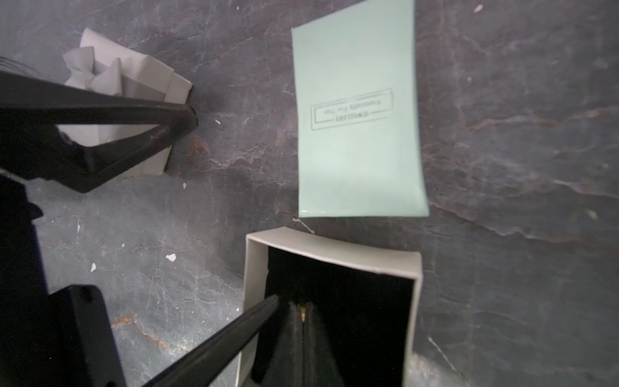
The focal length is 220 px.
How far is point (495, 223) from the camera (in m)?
0.091
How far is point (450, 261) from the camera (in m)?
0.097
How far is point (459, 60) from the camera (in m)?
0.096
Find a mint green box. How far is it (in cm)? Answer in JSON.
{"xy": [353, 53], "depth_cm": 8.6}
